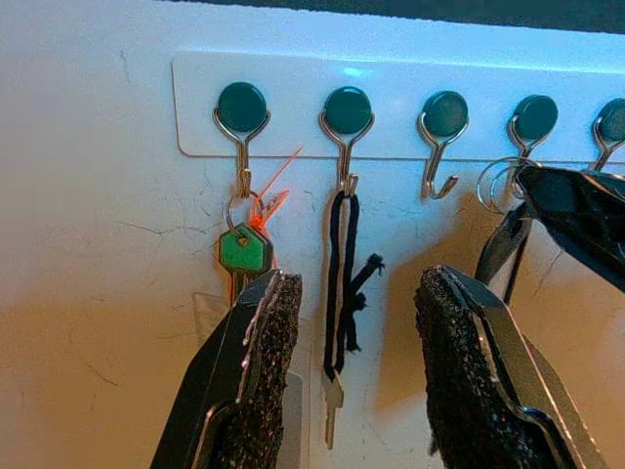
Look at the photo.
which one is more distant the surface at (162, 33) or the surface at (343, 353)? The surface at (343, 353).
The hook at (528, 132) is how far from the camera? 13.5 cm.
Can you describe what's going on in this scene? A pale strip on a light, scuffed wall holds a row of metal hooks topped with dark green discs. A key with a green head and an orange tag hangs on the leftmost hook, and a key on a black cord hangs on the next one. Two dark, rough-textured gripper fingers reach in from the bottom, and another dark object with metal rings is at the right.
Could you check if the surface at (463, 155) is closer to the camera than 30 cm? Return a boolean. True
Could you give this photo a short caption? A robot's gripper reaches toward keys hanging from a row of wall hooks.
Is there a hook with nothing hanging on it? Yes, the third hook from the left is empty.
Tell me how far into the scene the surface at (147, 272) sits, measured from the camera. 13.7 cm.
